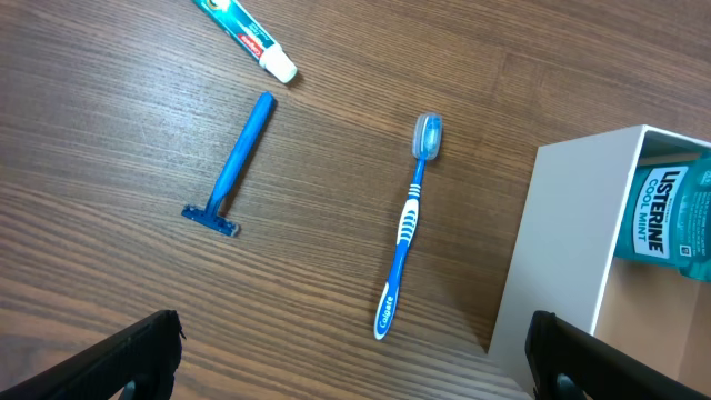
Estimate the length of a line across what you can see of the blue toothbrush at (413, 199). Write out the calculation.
Physical span ≈ 17.7 cm
Opposite edges: (386, 333), (432, 113)
Span in pixels = √((432 − 386)² + (333 − 113)²) = 225 px
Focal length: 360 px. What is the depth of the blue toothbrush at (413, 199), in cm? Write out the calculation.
Depth = focal length × physical span ÷ span in pixels = 360 × 17.7 ÷ 225 = 28.3 cm
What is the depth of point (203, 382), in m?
0.284
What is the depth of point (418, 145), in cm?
28.4
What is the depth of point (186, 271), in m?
0.281
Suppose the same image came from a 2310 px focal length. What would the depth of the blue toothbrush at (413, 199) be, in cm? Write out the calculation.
Depth = focal length × physical span ÷ span in pixels = 2310 × 17.7 ÷ 225 = 181.7 cm
